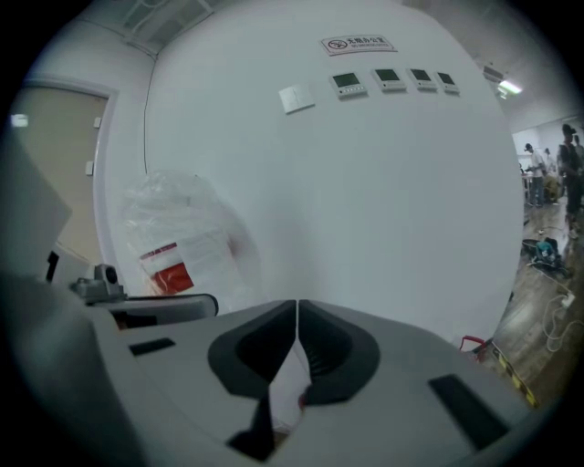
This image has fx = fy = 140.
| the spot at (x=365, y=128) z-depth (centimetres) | 28.6 |
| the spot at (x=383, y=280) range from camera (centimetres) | 34.5 |
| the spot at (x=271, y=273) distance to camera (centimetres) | 41.9 |
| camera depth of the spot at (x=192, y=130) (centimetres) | 39.3 |
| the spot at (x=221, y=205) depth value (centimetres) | 41.7 |
